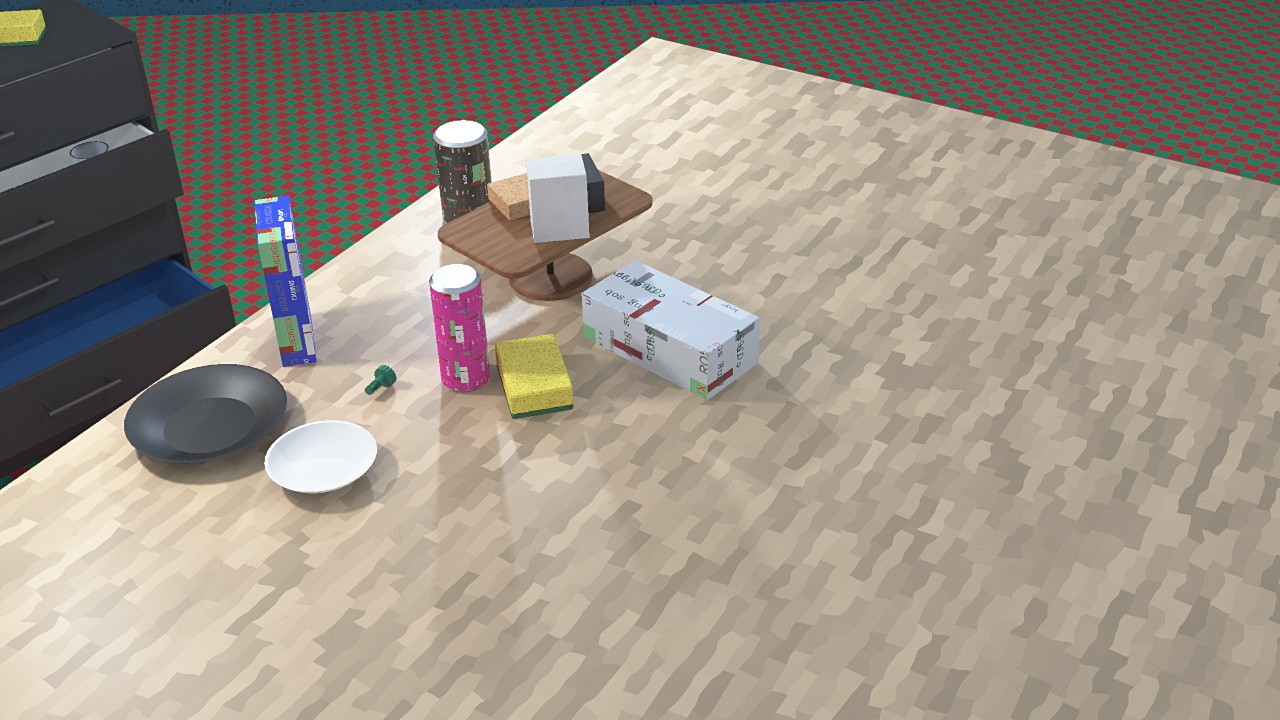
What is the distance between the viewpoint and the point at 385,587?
4.428 feet

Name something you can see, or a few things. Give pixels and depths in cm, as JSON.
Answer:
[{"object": "box", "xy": [285, 280], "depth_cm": 156.6}, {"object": "bolt", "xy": [381, 379], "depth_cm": 158.0}]

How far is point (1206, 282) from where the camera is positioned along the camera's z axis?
1.727m

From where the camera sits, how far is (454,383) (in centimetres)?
157.5

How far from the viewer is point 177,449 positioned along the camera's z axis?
59.46 inches

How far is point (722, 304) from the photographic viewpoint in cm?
160.1

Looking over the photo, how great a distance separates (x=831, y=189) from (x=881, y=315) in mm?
291

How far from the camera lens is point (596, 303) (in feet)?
5.305

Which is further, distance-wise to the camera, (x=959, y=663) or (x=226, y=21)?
(x=226, y=21)

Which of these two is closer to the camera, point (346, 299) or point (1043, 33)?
point (346, 299)

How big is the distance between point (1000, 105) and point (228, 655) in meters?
3.097

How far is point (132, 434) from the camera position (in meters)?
1.506

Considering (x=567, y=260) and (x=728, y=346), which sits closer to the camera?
(x=728, y=346)

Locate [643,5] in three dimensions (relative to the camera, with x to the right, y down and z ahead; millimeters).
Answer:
(11, -1085, 4518)

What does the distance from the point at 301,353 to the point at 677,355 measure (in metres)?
0.416

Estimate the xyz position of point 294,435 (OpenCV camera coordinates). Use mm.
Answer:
(-352, 77, 1505)

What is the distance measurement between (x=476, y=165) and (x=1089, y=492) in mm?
824

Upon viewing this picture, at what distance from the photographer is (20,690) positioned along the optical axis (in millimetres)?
1259
